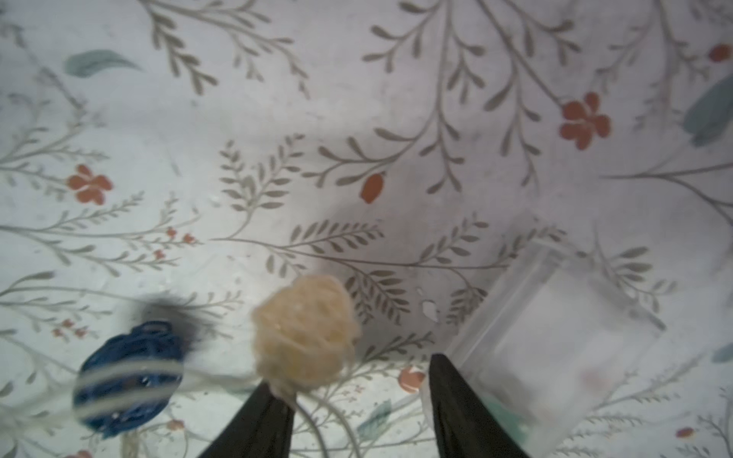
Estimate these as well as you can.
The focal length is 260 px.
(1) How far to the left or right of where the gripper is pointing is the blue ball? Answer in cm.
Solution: Left 7.8 centimeters.
